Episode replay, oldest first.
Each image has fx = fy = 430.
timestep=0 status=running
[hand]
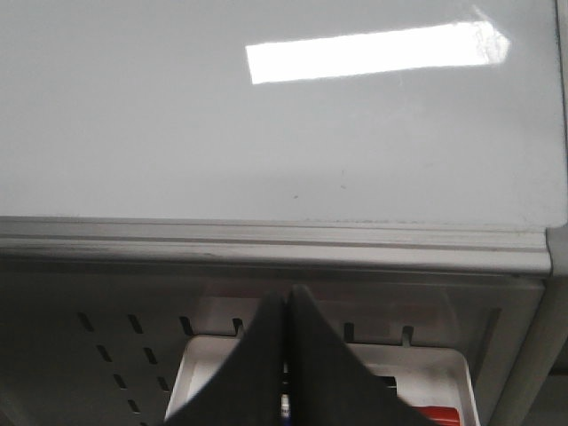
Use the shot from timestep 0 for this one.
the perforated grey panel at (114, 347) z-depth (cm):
35.0
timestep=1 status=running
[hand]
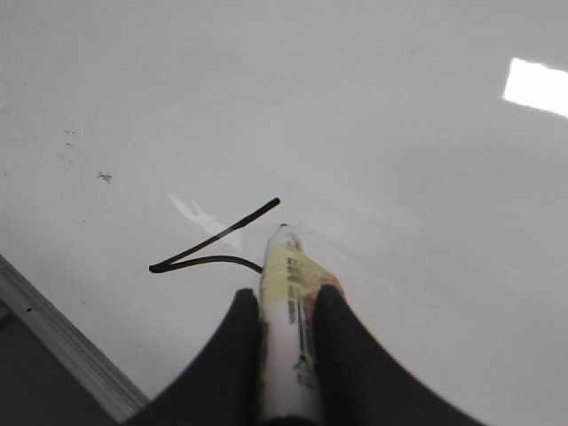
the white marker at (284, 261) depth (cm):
11.4
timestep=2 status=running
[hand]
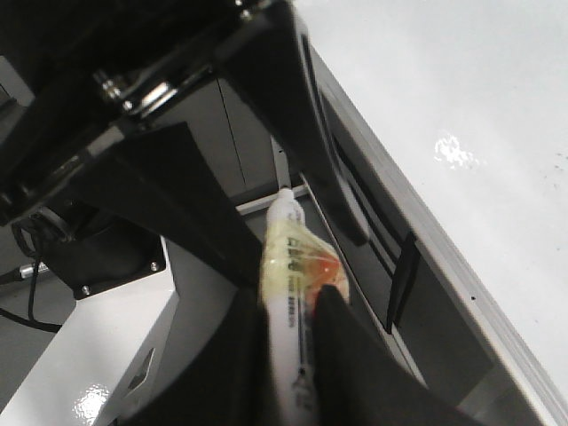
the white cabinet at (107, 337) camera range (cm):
42.1
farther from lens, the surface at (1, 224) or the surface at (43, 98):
surface at (1, 224)
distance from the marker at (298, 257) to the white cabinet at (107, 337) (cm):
37.0
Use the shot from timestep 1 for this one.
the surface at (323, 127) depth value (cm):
20.9
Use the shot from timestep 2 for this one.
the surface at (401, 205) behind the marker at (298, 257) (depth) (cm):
23.3
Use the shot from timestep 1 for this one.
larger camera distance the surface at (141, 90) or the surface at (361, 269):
surface at (141, 90)
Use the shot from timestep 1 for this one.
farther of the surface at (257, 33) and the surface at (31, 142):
surface at (31, 142)
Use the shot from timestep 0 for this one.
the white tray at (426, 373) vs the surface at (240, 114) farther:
white tray at (426, 373)
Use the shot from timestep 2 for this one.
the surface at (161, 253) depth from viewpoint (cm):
44.3
